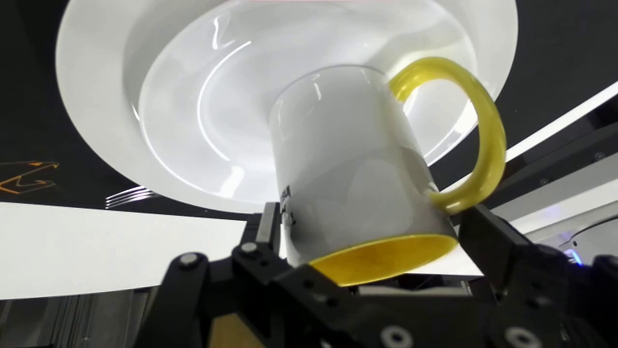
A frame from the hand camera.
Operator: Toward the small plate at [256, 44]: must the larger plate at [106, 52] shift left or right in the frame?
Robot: Right
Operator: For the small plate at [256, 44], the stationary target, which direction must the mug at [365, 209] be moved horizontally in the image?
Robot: Left
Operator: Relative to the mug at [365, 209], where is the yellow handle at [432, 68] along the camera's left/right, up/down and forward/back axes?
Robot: 0.038 m to the right, 0.067 m up, 0.025 m forward
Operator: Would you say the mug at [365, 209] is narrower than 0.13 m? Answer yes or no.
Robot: Yes
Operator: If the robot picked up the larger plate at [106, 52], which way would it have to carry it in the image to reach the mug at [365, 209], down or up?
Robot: Down
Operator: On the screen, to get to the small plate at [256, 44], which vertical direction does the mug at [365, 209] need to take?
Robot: Up
